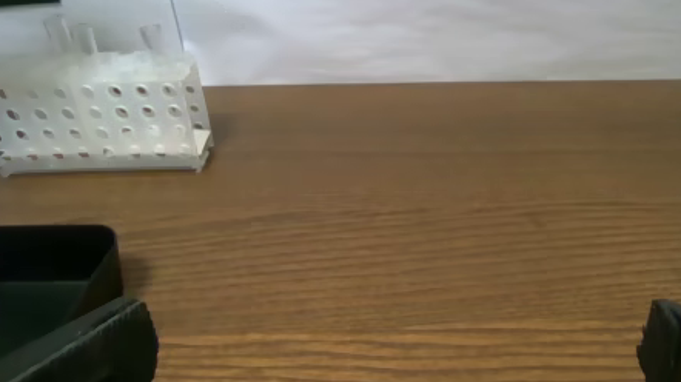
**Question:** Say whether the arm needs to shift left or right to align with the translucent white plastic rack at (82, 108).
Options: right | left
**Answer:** left

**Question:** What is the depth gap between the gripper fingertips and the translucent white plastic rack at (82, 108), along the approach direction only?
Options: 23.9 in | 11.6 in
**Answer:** 11.6 in

